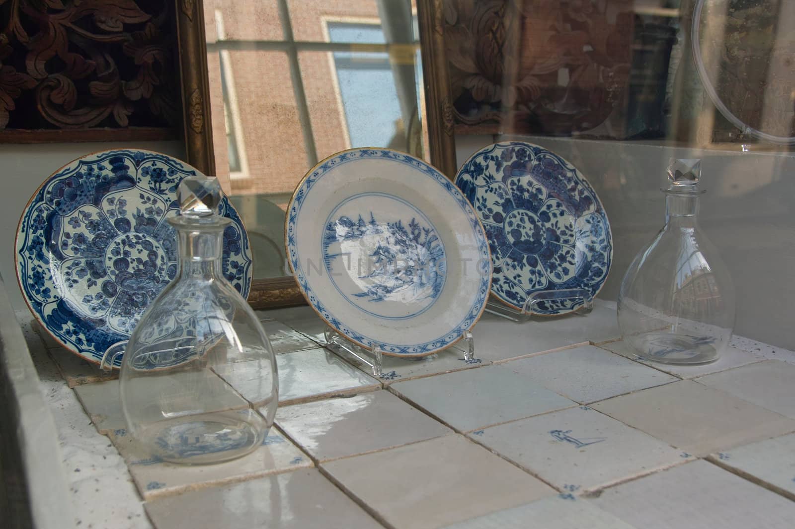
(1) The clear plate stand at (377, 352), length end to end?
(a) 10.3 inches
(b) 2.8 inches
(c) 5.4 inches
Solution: c
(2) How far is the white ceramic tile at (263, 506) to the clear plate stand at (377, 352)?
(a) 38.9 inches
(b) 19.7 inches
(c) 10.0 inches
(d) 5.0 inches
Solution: c
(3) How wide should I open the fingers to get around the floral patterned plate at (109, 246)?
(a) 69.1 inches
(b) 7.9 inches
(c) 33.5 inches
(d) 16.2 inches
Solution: b
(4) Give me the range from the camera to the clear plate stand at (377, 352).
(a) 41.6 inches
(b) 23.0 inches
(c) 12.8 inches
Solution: a
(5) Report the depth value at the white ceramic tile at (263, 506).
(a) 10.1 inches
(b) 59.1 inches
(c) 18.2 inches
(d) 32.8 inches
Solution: d
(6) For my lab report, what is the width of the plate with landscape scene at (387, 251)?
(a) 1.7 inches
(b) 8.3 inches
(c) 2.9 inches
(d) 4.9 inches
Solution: b
